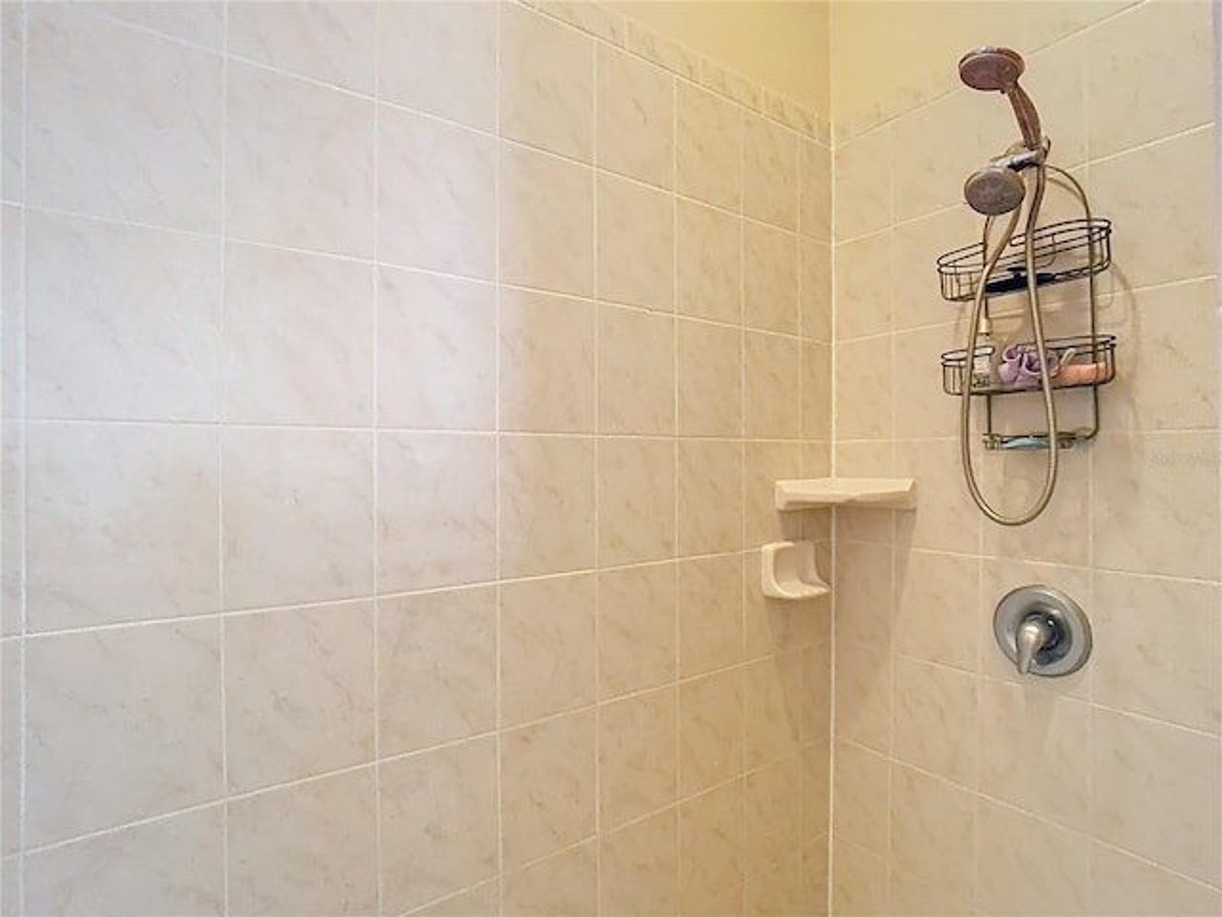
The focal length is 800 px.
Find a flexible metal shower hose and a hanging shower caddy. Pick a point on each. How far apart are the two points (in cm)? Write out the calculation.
Flexible metal shower hose: at (1039, 350), depth ≈ 136.1 cm
Hanging shower caddy: at (1011, 277), depth ≈ 146.5 cm
Gap across the image ≈ 14.6 cm
Depth gap = 146.5 − 136.1 = 10.4 cm
Total distance = √(gap across the image² + depth gap²) = √(14.6² + 10.4²) = 17.9 cm
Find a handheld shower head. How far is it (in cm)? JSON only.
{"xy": [1005, 83], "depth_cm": 129.5}
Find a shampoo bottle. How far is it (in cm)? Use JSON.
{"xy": [984, 356], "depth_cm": 148.1}
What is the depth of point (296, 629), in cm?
118.7
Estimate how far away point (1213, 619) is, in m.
1.277
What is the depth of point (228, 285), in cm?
113.4
